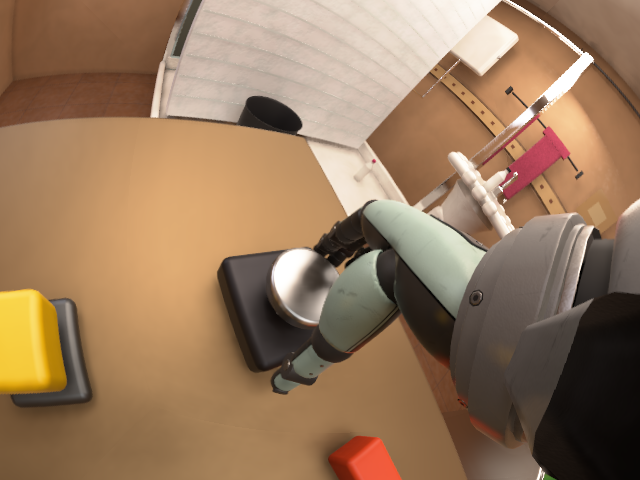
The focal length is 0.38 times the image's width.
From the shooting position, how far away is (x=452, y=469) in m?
0.21

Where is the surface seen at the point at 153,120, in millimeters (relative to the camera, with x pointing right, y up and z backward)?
(-231, 166, -258)

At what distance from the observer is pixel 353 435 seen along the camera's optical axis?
7.59 inches

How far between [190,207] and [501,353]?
268 millimetres

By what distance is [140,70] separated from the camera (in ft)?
4.49

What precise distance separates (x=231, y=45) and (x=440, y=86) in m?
2.02

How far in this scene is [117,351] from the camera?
0.422 ft

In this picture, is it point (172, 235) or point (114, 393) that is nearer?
point (114, 393)

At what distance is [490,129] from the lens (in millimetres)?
1628

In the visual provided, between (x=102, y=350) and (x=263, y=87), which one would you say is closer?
(x=102, y=350)

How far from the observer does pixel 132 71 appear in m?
1.33

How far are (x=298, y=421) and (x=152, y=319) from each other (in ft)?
0.50

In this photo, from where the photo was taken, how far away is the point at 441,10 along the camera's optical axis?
0.95 m

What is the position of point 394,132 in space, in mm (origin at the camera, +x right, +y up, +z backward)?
(808, 1166, -2415)

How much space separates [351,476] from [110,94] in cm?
225.6

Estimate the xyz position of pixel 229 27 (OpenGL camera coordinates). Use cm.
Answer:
(-42.1, 98.8, -78.7)

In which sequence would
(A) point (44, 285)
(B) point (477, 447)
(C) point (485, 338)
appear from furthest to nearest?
(B) point (477, 447), (A) point (44, 285), (C) point (485, 338)

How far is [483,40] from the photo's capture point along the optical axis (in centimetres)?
128.9

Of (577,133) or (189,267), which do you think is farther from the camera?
(577,133)

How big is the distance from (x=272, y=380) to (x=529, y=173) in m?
2.19

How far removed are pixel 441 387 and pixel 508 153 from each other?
195.5 cm

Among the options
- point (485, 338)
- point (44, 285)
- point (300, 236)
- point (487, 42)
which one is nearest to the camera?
point (485, 338)

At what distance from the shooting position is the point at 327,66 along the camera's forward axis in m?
1.22
